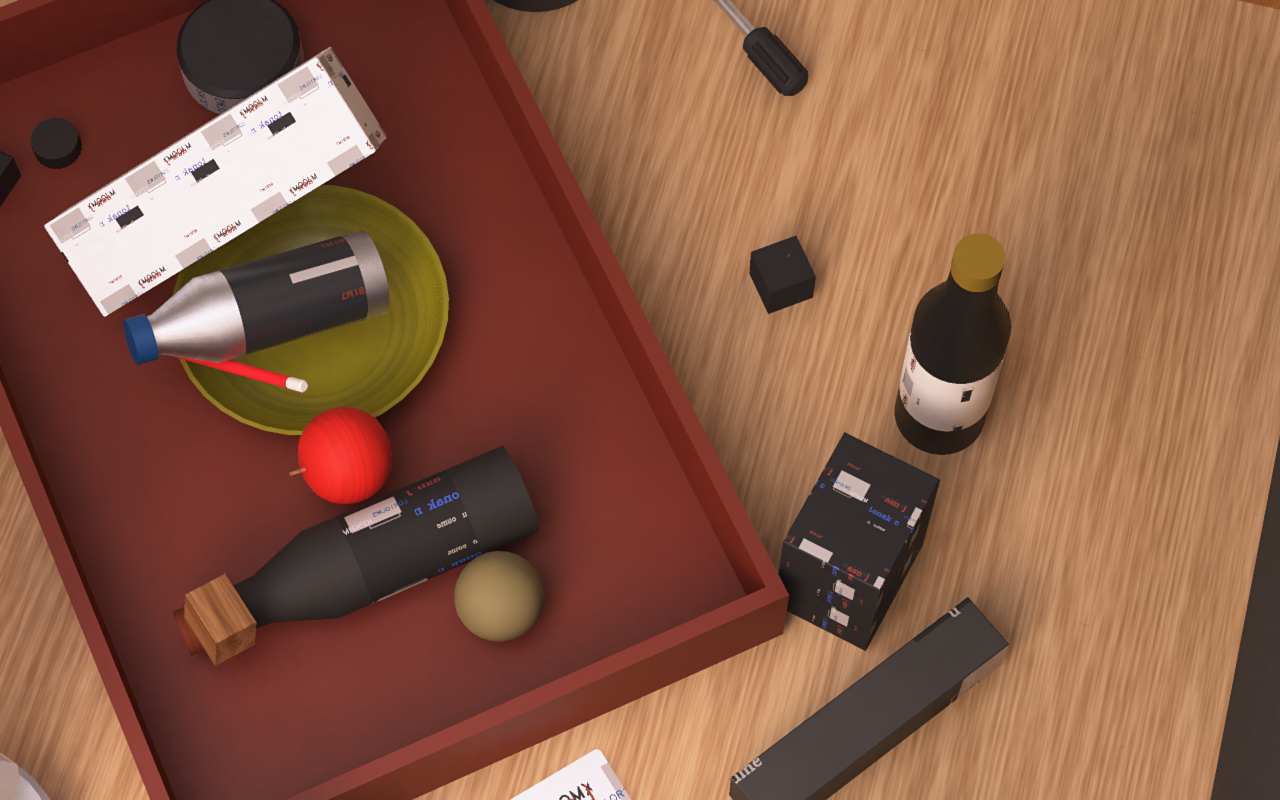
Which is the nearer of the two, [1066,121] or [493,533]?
[493,533]

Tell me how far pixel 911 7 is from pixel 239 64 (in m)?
0.472

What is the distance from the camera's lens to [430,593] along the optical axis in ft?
5.665

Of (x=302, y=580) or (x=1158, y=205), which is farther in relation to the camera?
(x=1158, y=205)

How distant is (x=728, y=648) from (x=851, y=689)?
85 mm

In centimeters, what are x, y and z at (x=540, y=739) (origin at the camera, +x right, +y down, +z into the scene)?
(-6.2, 21.2, 168.4)

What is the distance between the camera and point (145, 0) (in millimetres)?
1865

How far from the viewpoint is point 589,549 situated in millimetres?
1738

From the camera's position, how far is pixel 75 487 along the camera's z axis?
1756 millimetres

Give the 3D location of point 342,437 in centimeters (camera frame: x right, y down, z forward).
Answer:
(-18.5, 2.3, 168.1)

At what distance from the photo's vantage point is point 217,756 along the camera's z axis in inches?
66.30

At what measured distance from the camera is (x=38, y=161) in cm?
185.2

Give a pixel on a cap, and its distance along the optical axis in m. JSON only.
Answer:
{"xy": [56, 143], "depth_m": 1.842}

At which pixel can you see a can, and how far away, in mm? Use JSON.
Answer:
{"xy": [236, 50], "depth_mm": 1846}

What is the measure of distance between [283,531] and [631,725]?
0.260 meters

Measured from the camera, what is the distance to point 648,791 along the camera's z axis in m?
1.678

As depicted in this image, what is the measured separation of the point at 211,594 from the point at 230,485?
13.2cm

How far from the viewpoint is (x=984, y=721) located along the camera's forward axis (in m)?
1.695
